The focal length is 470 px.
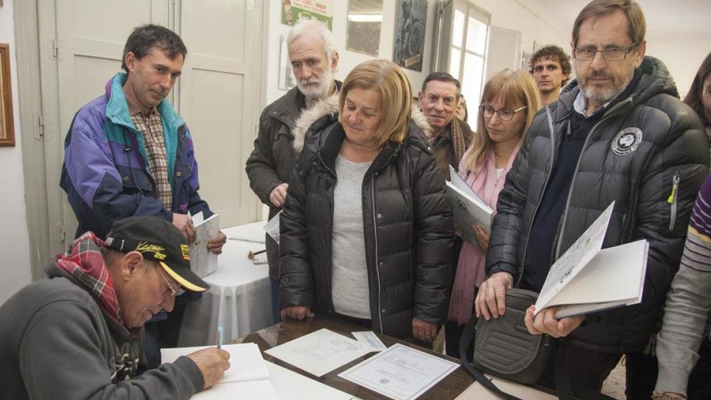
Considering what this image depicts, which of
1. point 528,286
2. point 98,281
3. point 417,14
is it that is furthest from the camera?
point 417,14

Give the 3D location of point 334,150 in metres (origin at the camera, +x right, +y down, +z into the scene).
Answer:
(-0.07, -0.16, 1.54)

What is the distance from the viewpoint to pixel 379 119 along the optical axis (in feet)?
4.91

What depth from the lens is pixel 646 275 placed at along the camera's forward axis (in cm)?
107

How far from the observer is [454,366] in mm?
1217

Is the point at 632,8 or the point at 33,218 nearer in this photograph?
the point at 632,8

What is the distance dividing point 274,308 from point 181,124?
2.88 ft

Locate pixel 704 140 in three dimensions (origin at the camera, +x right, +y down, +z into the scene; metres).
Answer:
(0.80, -0.14, 1.11)

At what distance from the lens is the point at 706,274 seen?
37.3 inches

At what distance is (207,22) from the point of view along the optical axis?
2869 mm

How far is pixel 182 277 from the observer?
1.04 meters

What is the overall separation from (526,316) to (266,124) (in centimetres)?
141

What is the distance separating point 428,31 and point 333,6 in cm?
174

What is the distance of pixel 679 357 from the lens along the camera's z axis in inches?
38.4

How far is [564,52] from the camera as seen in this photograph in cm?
277

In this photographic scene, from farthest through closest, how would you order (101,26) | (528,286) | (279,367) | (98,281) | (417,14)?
1. (417,14)
2. (101,26)
3. (528,286)
4. (279,367)
5. (98,281)

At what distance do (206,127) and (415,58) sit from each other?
2.86m

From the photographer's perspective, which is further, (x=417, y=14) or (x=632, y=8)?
(x=417, y=14)

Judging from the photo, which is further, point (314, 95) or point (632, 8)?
point (314, 95)

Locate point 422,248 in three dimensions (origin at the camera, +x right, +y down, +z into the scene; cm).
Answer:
(22, 15, 152)

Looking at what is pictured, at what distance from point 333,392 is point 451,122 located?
1616mm

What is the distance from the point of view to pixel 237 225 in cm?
333

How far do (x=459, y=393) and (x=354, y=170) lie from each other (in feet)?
2.43
